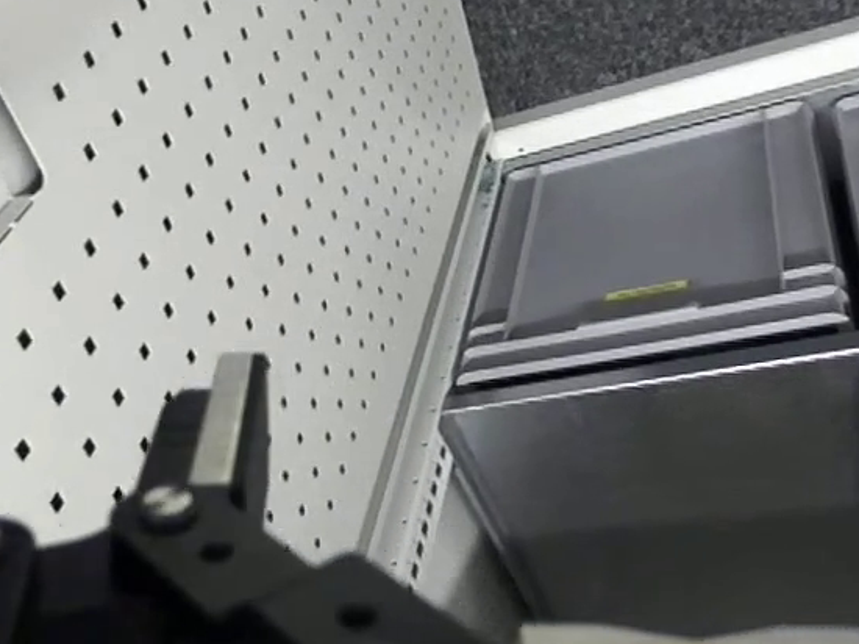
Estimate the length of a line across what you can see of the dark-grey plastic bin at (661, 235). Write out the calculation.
Actual size ≈ 38.9 cm
Edge pixels: (485, 267), (828, 212)
Apparent size = √((828 − 485)² + (267 − 212)²) = 347 px
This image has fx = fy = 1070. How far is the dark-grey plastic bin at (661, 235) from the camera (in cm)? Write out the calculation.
Depth = focal length × actual size / apparent size = 1070 × 38.9 / 347 = 120.0 cm
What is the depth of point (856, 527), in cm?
108.1
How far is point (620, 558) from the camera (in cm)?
119.6
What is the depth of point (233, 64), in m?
0.767
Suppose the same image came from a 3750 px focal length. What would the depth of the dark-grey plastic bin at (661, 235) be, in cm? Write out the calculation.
Depth = focal length × actual size / apparent size = 3750 × 38.9 / 347 = 420.4 cm
